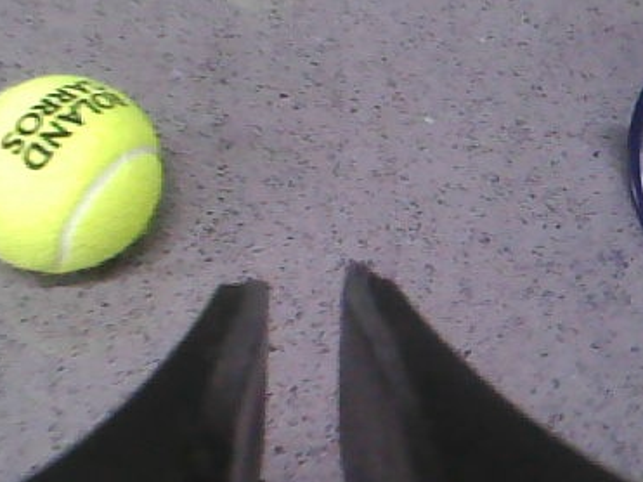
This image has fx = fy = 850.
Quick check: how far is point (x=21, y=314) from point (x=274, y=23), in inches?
approximately 6.9 in
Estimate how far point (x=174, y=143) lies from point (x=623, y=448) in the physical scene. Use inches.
approximately 7.8 in
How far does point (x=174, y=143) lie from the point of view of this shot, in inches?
approximately 13.6 in
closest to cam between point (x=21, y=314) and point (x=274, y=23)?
point (x=21, y=314)
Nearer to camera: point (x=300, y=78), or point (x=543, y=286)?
point (x=543, y=286)
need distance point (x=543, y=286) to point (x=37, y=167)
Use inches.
approximately 7.2 in
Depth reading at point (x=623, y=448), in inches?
approximately 11.3 in
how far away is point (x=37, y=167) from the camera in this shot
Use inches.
approximately 10.2 in
